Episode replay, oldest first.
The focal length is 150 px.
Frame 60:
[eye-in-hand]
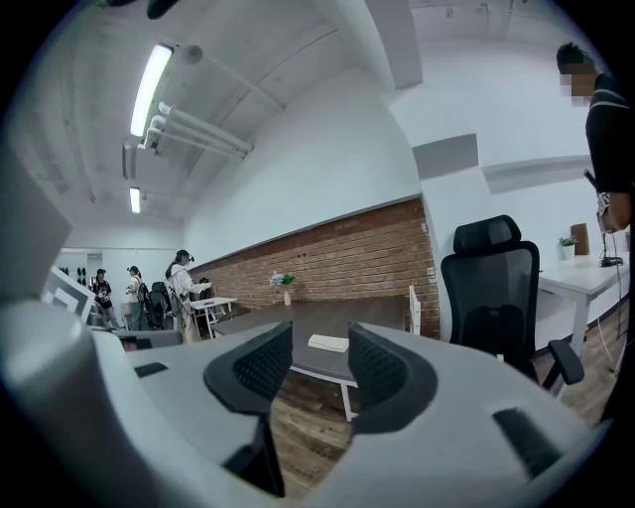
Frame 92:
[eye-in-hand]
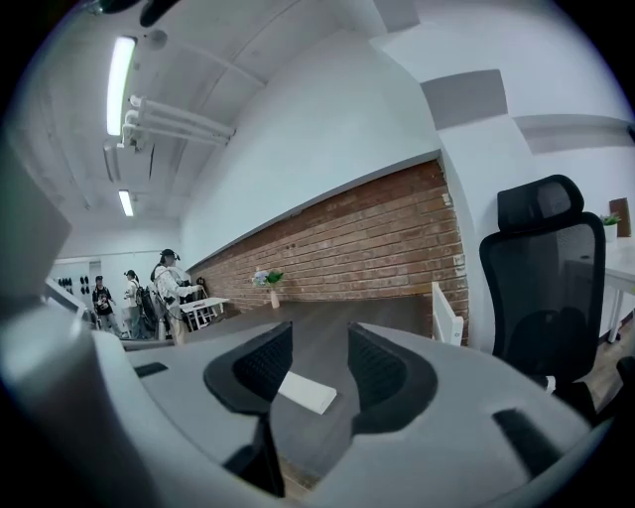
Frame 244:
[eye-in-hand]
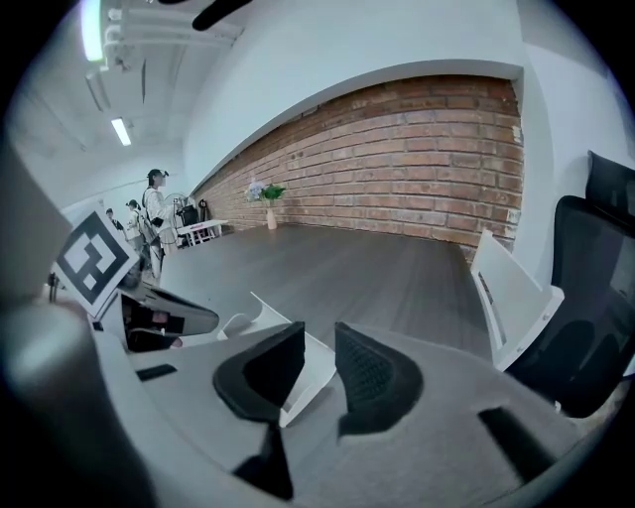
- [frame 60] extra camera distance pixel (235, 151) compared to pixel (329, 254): 0.4 meters
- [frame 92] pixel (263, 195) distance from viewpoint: 1.1 meters
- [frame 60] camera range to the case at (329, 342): 0.5 meters
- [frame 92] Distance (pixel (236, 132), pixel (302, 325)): 2.2 meters
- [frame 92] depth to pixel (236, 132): 1.5 meters
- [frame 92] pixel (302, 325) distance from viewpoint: 0.7 meters
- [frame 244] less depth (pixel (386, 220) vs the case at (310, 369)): the case at (310, 369)
